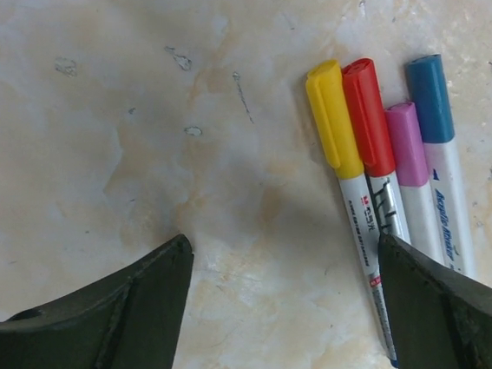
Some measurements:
How much reach is still needed along the approach axis to get level with the blue cap located at (x=425, y=73)? [cm] Leave out the unit. Answer: 3.5
Suppose you drive the end effector forward by 1 cm. Would you still come up short of the purple cap located at (x=407, y=145)? True or false? Answer: true
If the hand keeps moving straight where it points, how far until the fingertips are level with the yellow cap located at (x=325, y=93)? [cm] Leave out the unit. Answer: 2.7
Sideways adjustment for the purple cap located at (x=407, y=145)? [cm] Answer: right 4.5
left or right for the blue cap located at (x=425, y=73) Answer: right
